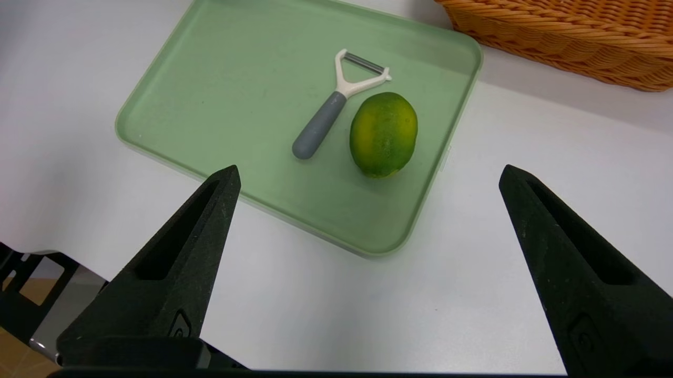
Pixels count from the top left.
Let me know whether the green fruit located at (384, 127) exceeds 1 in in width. yes
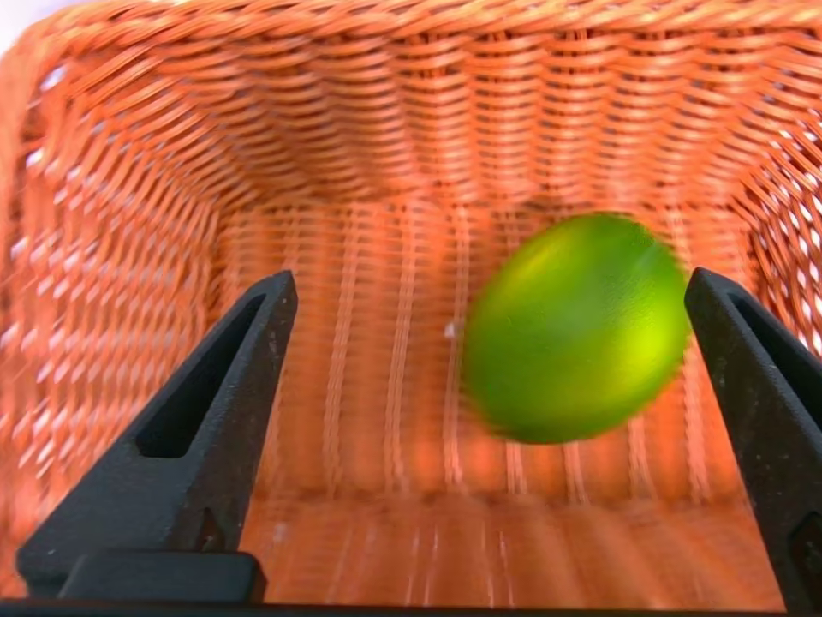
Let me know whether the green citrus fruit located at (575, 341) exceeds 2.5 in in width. yes
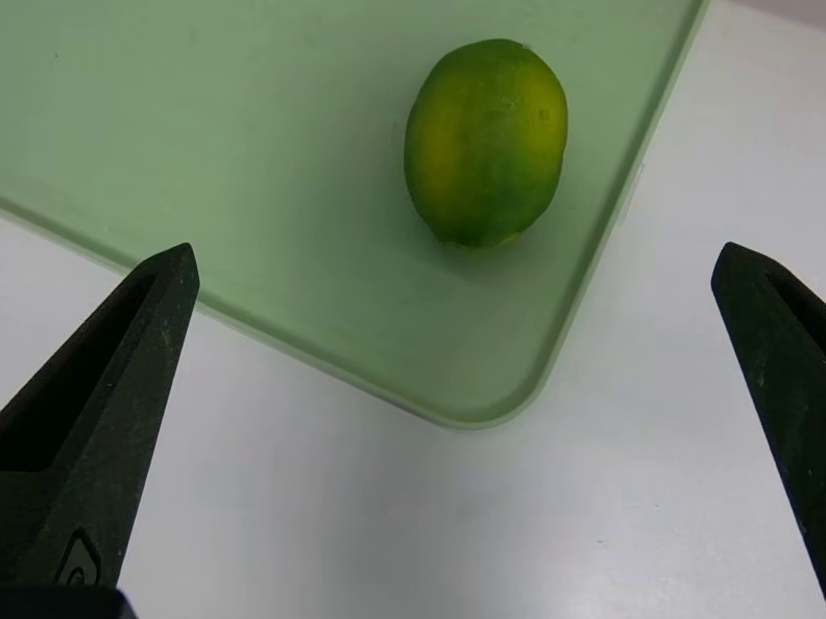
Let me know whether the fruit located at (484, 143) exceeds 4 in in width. no
